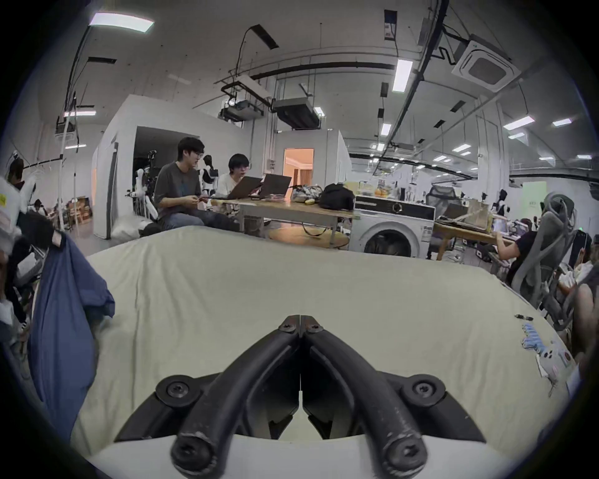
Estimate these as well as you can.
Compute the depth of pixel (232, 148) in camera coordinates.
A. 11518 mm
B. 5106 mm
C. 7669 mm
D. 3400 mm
B
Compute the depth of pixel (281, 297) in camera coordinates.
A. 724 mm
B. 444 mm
B
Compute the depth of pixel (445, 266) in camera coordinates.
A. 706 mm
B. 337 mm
A
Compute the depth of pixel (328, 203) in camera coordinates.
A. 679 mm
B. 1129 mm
B
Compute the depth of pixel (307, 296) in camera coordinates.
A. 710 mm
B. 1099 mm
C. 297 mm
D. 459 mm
D
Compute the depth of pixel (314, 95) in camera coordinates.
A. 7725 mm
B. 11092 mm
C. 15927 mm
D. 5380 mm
D
